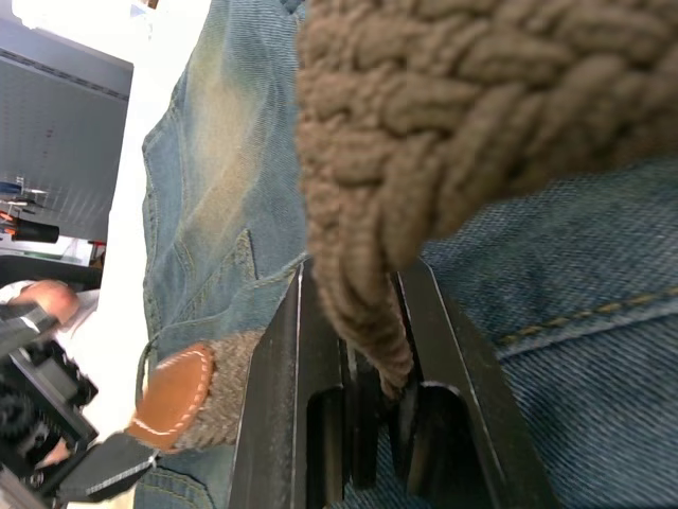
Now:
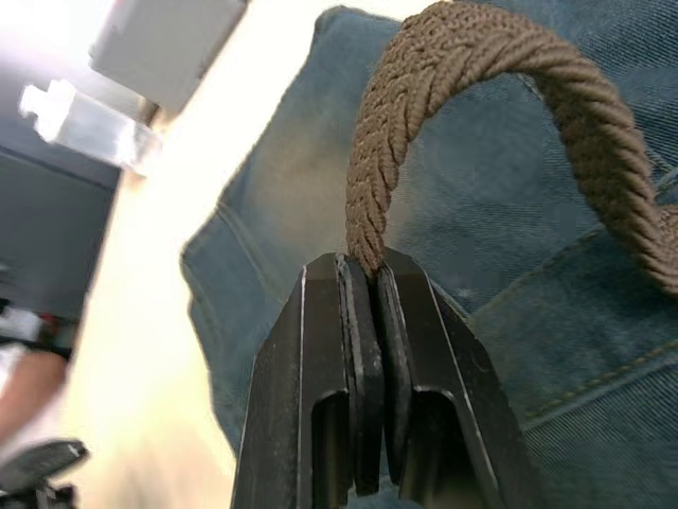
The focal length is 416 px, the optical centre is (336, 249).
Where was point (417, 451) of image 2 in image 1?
on the gripper
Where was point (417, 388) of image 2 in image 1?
on the gripper
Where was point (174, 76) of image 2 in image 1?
out of view
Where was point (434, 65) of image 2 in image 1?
moved
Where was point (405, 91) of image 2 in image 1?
moved
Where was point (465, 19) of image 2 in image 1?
moved
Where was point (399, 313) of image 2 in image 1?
on the gripper
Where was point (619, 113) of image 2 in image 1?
moved
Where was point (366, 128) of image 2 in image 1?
moved
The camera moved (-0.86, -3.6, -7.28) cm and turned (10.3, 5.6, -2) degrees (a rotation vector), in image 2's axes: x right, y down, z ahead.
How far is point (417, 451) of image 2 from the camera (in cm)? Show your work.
Match in image 1: it moves with the camera, so can't triangulate
Estimated depth ~ 6.0 cm
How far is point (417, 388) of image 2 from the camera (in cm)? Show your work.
Match in image 1: it moves with the camera, so can't triangulate
Estimated depth ~ 5.6 cm
